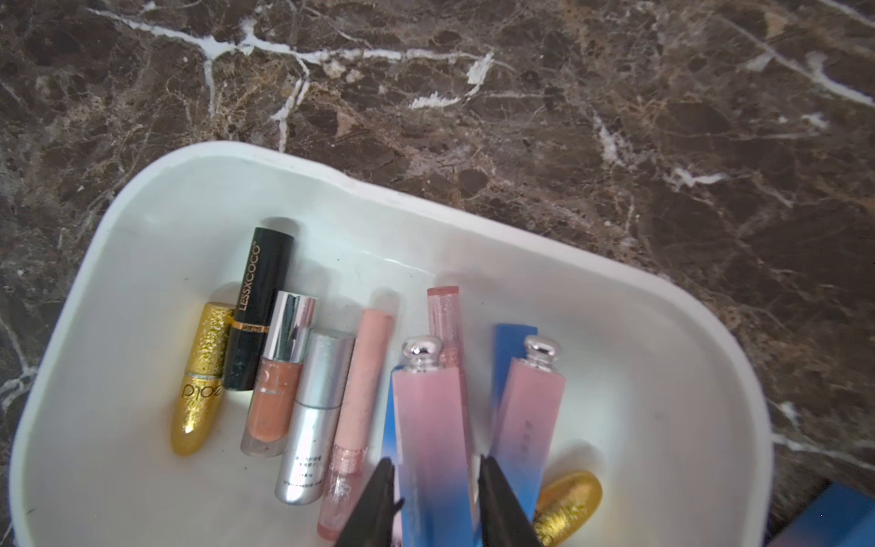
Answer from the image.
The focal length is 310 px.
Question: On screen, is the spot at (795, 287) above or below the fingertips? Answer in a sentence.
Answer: In the picture, the spot at (795, 287) is above the fingertips.

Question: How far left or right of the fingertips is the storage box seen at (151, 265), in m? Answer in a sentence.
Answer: For the fingers to line up with the storage box seen at (151, 265), the hand should shift 0.125 m to the left.

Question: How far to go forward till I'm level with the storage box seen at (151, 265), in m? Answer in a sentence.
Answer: Along where the gripper points, the separation between its tips and the storage box seen at (151, 265) is 0.058 m.

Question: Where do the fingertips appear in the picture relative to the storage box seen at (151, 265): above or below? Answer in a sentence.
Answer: In the picture, the fingertips are below the storage box seen at (151, 265).

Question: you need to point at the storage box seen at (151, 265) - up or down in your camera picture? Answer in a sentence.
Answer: To point straight at the storage box seen at (151, 265), the robot's hand shifts in its camera picture up.

